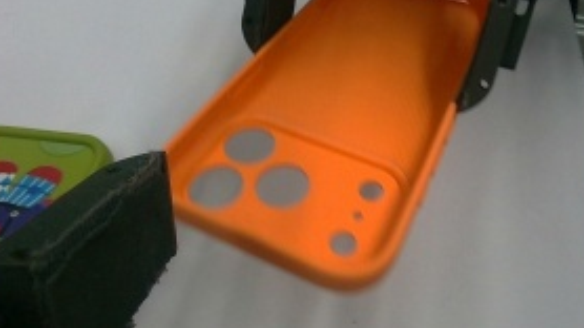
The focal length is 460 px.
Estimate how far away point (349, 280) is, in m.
0.117
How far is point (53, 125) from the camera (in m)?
0.256
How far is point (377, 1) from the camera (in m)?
0.212
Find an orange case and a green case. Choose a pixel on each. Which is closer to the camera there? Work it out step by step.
Orange case: at (305, 154), depth: about 15.4 cm
Green case: at (15, 165), depth: about 22.7 cm
Comparison: 15.4 < 22.7
Closer: orange case
